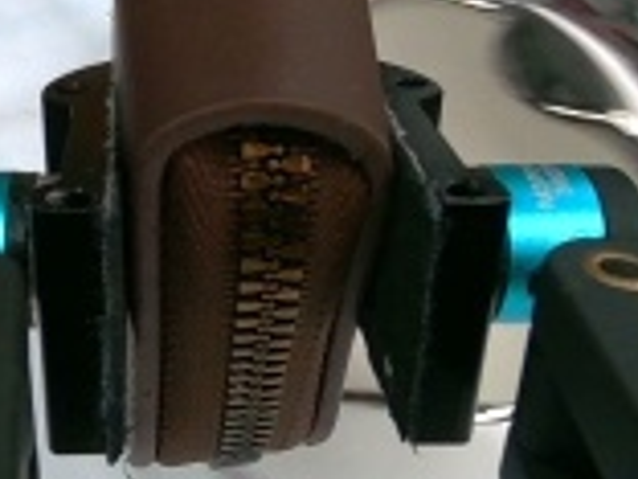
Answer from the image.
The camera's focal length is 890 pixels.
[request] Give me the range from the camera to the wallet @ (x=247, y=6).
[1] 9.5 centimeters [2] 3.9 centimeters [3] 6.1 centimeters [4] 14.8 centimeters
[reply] [1]
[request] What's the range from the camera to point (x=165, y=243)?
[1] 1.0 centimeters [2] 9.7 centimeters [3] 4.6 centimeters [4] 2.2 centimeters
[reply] [2]
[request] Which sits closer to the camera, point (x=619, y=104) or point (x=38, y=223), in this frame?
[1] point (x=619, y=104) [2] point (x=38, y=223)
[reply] [2]
